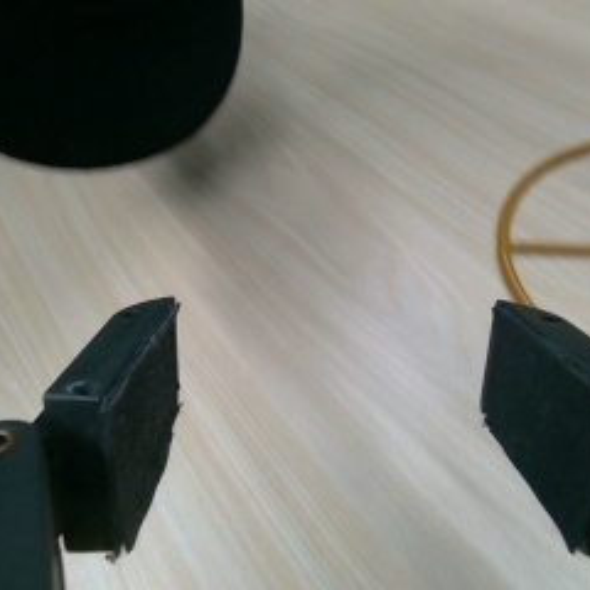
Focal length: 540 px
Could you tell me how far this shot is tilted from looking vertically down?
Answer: 38°
